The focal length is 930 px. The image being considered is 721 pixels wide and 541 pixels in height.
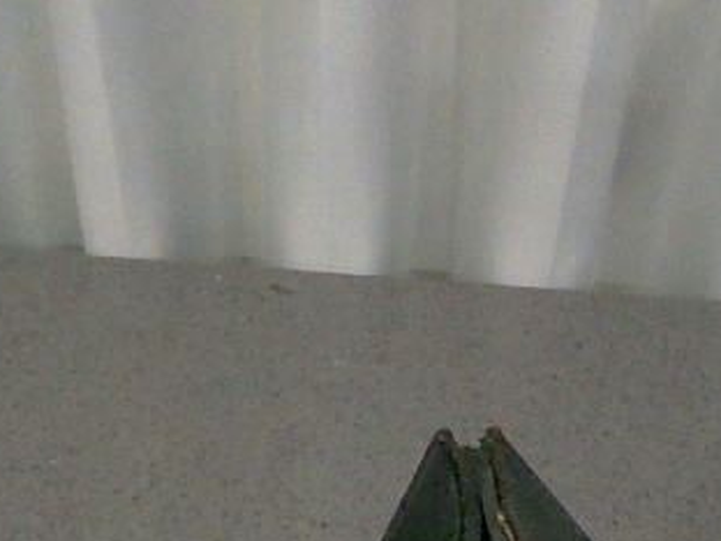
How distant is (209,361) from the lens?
55.7 centimetres

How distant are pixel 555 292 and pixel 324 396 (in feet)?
0.657

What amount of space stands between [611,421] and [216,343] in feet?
0.793

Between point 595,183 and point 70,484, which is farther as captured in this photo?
point 595,183

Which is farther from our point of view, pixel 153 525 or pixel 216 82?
pixel 216 82

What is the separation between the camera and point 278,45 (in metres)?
0.567

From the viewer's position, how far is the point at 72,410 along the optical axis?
1.678 feet

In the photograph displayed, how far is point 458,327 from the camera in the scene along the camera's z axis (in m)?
0.602

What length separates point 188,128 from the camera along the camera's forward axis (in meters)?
0.613

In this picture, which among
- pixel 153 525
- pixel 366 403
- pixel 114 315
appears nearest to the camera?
pixel 153 525

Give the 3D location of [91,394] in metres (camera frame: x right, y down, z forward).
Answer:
(-0.153, 0.070, 0.526)

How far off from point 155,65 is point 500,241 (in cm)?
25.5

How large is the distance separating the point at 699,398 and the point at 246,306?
11.44 inches

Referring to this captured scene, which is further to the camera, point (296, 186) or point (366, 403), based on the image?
point (296, 186)

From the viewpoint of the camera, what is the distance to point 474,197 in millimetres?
623

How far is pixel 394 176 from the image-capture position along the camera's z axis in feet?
2.014

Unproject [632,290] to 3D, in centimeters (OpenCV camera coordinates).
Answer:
(19.4, 1.4, 65.6)

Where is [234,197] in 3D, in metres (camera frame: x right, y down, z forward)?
(-0.087, -0.051, 0.642)

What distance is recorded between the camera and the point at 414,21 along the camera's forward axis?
0.561m

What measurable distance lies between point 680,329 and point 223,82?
1.125 ft

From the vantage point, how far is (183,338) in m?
0.575

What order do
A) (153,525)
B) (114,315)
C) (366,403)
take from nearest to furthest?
1. (153,525)
2. (366,403)
3. (114,315)

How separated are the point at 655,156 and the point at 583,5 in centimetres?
12.7
